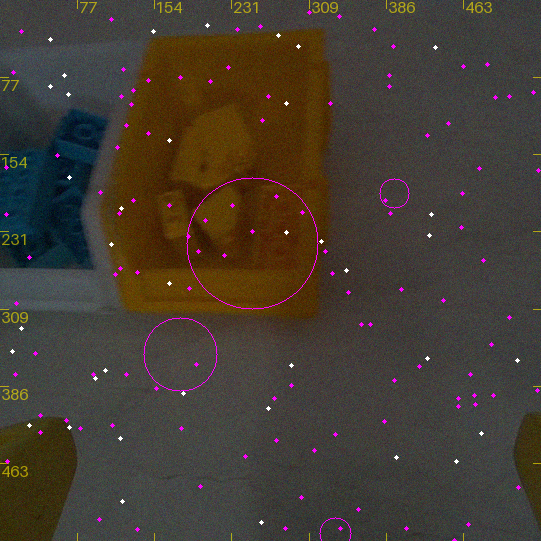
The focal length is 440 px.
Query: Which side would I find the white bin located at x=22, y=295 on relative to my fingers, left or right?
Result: Left
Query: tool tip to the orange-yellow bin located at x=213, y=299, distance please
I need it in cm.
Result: Around 17.4cm
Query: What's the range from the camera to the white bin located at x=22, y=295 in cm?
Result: Around 27.6cm
